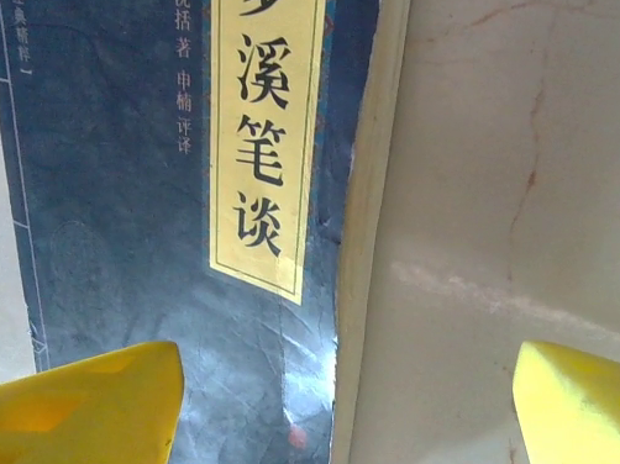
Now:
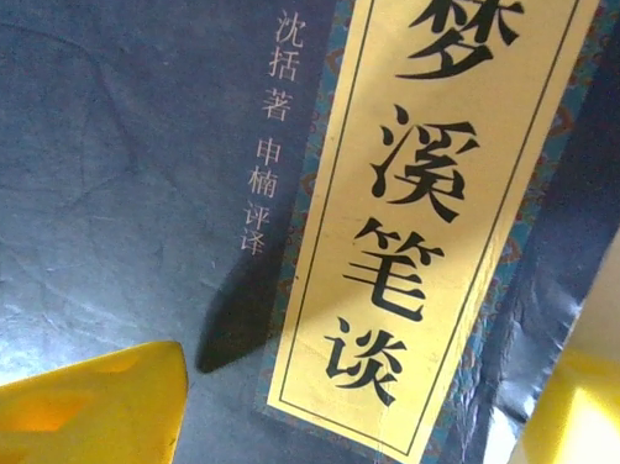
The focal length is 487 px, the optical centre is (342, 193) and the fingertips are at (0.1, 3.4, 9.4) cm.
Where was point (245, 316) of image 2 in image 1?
[187, 199]
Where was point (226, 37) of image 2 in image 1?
[151, 9]
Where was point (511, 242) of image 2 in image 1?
[319, 115]
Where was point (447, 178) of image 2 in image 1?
[278, 78]
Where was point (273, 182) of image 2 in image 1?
[189, 100]
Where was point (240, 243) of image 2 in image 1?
[178, 147]
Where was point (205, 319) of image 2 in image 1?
[167, 205]
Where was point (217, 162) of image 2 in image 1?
[158, 92]
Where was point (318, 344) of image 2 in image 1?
[230, 215]
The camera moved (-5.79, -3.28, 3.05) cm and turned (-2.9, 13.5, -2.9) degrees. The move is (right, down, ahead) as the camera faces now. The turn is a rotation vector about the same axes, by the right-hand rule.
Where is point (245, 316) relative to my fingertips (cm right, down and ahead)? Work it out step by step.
Same point in image 1: (187, 199)
Lens distortion: small
Without the rotation = (187, 199) rotated by (2.9, -13.5, 2.9) degrees = (48, 162)
Disparity in x = 48 − 245 = -197 px
Pixels from centre = 48 − 342 = -294 px
Depth = (focal length × move right − pixels from centre × move ahead) ÷ disparity = (487 × (-5.79) − (-294) × 3.05) ÷ (-197) = (-2819.73 − (-896.7)) ÷ (-197) = -1923.03 ÷ (-197) = 9.8 cm
Right of the camera = (x − centre x) × depth ÷ focal length = (245 − 342) × 9.8 ÷ 487 = -2.0 cm
Down from the camera = (y − centre y) × depth ÷ focal length = (316 − 193) × 9.8 ÷ 487 = 2.5 cm
Offset = (right, down, depth) − fingertips = (-2.0, 2.5, 9.8) − (0.1, 3.4, 9.4) = (-2.1, -0.9, 0.4) cm
Is that point where the fingertips would close? maybe
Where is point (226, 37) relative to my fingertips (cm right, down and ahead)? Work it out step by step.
Same point in image 1: (151, 9)
Lens distortion: small
Without the rotation = (151, 9) rotated by (2.9, -13.5, 2.9) degrees = (8, -61)
Disparity in x = 8 − 226 = -218 px
Pixels from centre = 8 − 342 = -334 px
Depth = (focal length × move right − pixels from centre × move ahead) ÷ disparity = (487 × (-5.79) − (-334) × 3.05) ÷ (-218) = (-2819.73 − (-1018.7)) ÷ (-218) = -1801.03 ÷ (-218) = 8.3 cm
Right of the camera = (x − centre x) × depth ÷ focal length = (226 − 342) × 8.3 ÷ 487 = -2.0 cm
Down from the camera = (y − centre y) × depth ÷ focal length = (37 − 193) × 8.3 ÷ 487 = -2.7 cm
Offset = (right, down, depth) − fingertips = (-2.0, -2.7, 8.3) − (0.1, 3.4, 9.4) = (-2.1, -6.1, -1.1) cm
Is that point where the fingertips would close? no
